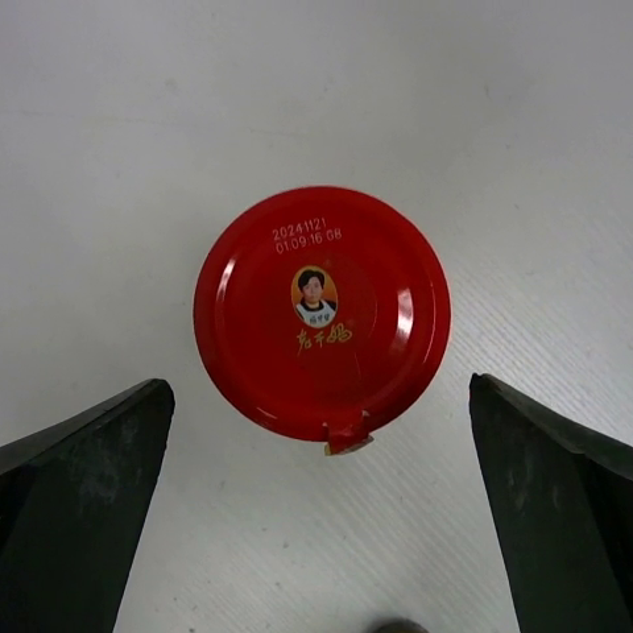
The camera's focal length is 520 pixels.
fingertip advance needed to reach the red lid (mm) = 7
